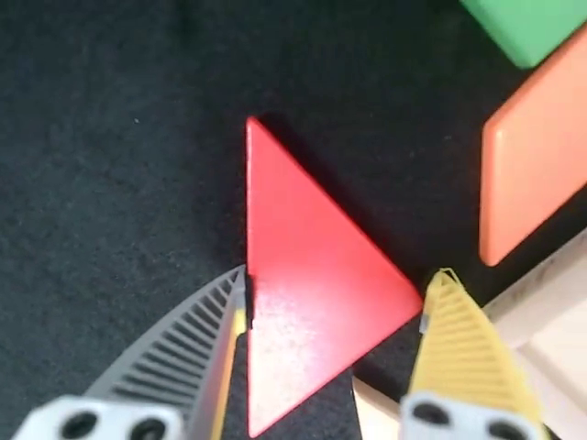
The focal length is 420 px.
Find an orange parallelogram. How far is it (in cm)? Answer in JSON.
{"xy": [536, 174], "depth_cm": 9.8}
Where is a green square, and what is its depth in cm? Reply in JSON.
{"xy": [532, 27], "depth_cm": 8.7}
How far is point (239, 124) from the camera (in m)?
0.106
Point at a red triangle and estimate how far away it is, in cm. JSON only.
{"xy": [311, 303], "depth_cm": 12.0}
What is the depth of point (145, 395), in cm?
8.1
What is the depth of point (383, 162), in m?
0.106
